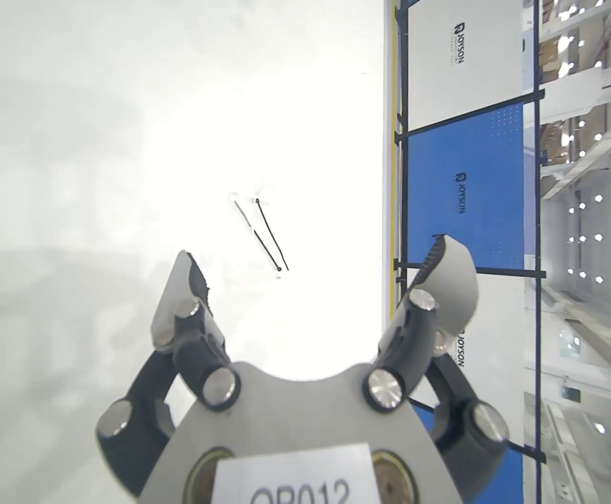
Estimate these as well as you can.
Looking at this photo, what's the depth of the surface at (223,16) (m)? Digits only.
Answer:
0.22
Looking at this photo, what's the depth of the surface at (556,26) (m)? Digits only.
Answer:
3.04
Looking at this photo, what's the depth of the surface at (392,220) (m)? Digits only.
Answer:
2.35
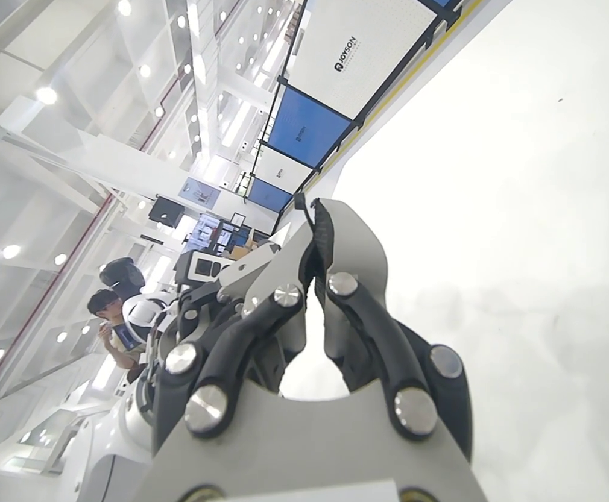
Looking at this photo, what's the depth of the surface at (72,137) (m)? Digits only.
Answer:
4.41
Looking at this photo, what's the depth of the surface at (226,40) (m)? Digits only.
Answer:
6.10
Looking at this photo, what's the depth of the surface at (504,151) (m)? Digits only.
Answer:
0.24
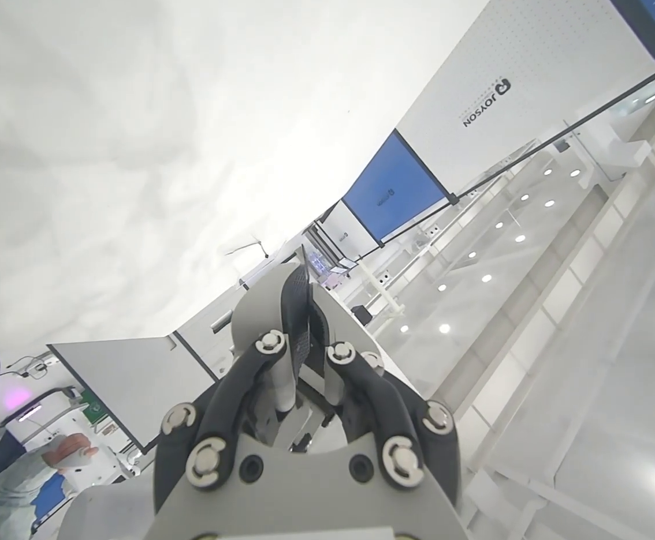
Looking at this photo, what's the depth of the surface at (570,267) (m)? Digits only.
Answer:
5.57
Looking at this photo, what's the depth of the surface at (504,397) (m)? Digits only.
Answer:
5.05
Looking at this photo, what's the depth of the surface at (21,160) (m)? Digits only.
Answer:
0.09
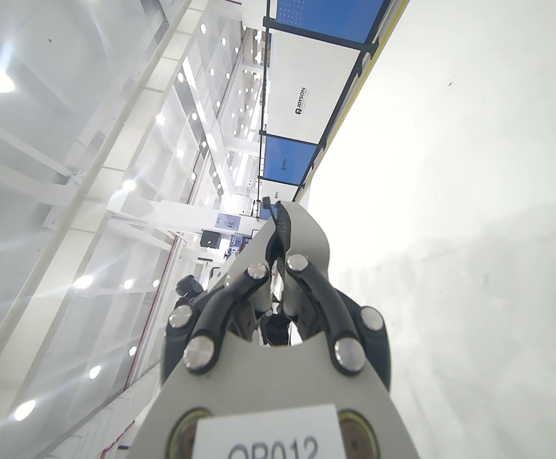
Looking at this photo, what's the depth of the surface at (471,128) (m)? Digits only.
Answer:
0.16
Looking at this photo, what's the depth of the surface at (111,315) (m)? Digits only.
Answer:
5.13
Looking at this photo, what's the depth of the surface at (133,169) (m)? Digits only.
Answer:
4.72
